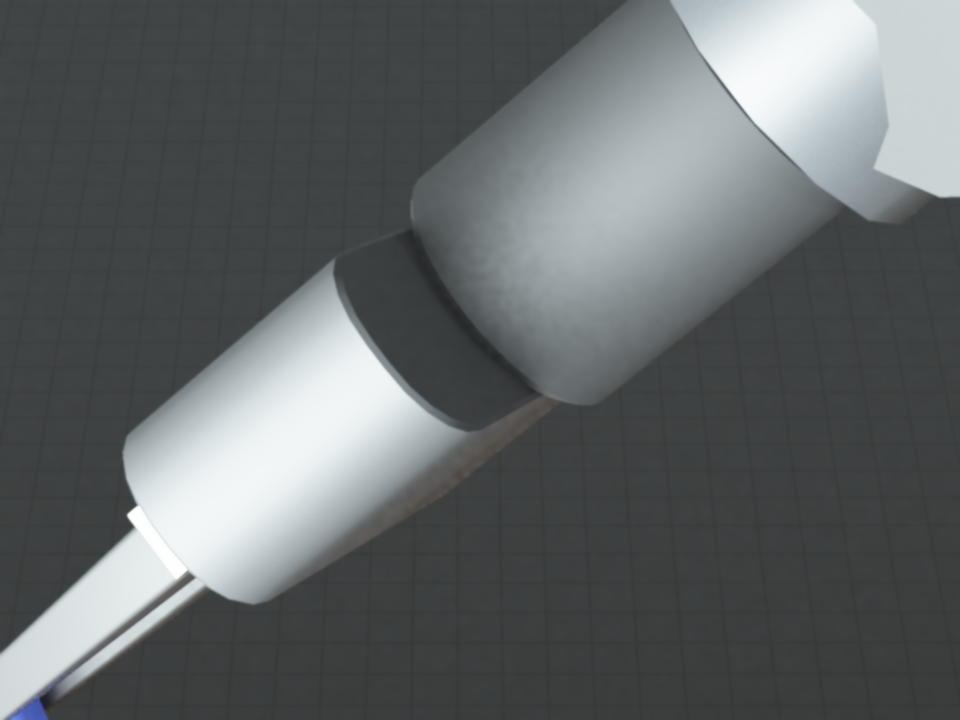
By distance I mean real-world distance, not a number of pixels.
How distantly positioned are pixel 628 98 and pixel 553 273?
0.04 metres

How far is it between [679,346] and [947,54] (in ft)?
7.70

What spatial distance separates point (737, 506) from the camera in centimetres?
272.0

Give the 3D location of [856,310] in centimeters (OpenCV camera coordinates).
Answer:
(35.1, -4.6, 294.3)

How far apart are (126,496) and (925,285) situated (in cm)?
78.8

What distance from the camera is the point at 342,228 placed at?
3.04 metres

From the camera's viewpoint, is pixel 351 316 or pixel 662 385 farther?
pixel 662 385

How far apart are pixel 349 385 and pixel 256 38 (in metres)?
2.77

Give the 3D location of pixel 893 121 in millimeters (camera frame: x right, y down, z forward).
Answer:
(74, -43, 569)

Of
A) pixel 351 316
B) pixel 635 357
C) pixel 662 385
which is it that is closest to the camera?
pixel 351 316

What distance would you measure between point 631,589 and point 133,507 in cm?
43.6

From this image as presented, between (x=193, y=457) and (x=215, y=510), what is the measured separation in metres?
0.01

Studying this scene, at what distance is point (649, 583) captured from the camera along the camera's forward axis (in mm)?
2641

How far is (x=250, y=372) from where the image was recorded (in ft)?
1.92

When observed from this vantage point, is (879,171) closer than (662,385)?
Yes

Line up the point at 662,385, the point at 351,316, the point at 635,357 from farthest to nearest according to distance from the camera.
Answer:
the point at 662,385 > the point at 635,357 > the point at 351,316

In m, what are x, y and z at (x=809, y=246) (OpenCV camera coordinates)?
(0.315, -0.109, 3.023)

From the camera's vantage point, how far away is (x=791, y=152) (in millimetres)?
573

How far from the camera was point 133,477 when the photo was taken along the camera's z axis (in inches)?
23.52

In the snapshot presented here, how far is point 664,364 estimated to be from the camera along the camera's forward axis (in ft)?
9.44

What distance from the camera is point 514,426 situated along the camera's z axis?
649 mm

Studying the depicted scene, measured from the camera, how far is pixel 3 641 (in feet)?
8.47
